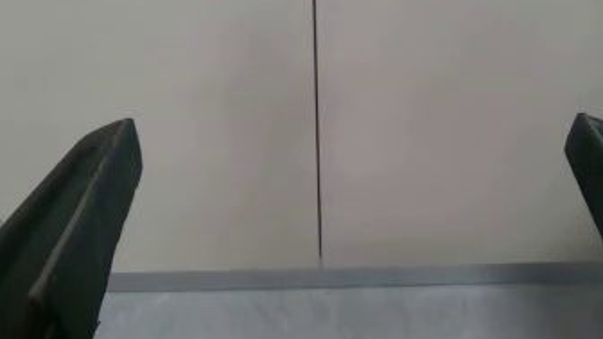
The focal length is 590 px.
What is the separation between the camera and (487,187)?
2.321 ft

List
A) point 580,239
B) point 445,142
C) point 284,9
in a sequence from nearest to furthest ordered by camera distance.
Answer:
point 284,9
point 445,142
point 580,239

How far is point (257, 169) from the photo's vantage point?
0.689 metres

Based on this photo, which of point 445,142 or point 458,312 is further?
point 458,312

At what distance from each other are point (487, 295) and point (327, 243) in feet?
0.945

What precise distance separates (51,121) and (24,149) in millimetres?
57

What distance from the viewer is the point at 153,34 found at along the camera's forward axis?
22.63 inches

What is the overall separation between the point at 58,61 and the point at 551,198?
587 mm

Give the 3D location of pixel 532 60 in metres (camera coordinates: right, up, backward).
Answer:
(0.235, 0.111, -0.593)

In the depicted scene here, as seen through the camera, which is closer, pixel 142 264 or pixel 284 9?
pixel 284 9

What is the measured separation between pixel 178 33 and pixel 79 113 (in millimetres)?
152

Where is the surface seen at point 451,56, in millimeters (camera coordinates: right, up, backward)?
(151, 114, -590)

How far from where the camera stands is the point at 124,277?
0.877m

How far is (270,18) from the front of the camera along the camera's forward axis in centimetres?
56.3

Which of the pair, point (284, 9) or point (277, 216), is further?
point (277, 216)

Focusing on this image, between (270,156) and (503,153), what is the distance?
26.9 centimetres

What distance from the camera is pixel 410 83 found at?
61.1 cm

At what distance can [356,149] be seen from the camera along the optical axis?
669 mm

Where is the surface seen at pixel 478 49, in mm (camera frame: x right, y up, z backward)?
(177, 120, -585)

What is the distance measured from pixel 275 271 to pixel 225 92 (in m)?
0.346

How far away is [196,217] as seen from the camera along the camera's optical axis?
2.423 ft

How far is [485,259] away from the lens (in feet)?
2.605

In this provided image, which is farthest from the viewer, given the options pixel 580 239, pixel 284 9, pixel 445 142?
pixel 580 239
